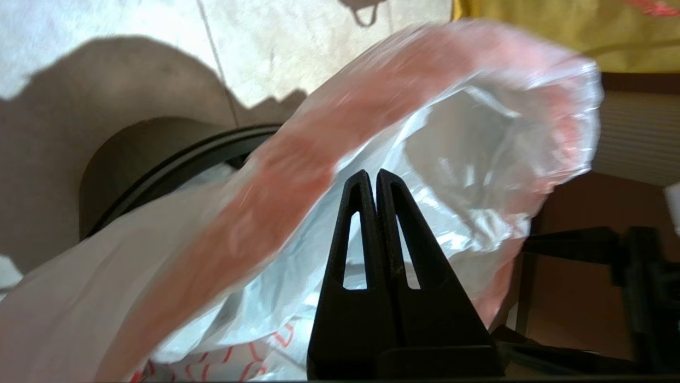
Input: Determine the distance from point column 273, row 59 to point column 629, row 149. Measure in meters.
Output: I get 0.587 m.
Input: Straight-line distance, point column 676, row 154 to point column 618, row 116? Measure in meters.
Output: Around 0.097 m.
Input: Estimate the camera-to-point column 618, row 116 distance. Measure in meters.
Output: It's about 0.585 m away.
